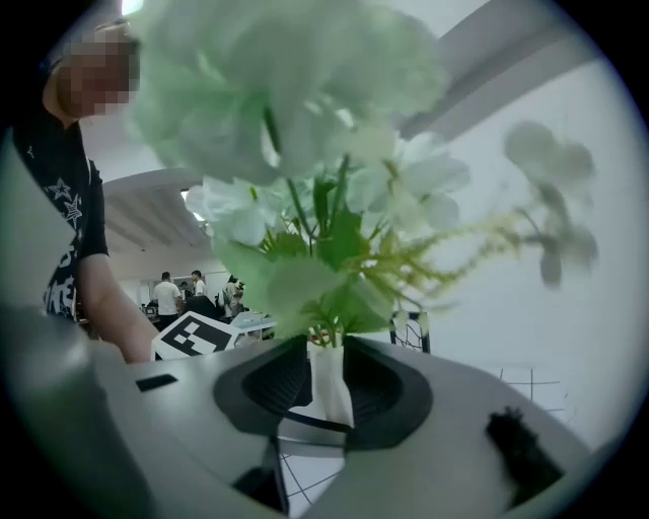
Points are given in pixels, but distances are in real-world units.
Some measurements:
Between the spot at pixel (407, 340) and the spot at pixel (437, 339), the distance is 12cm.
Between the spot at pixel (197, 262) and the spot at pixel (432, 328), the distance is 705cm.
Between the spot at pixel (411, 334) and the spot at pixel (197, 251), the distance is 713cm.
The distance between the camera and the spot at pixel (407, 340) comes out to 34cm.
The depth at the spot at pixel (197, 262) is 499cm.
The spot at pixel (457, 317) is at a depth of 33cm.
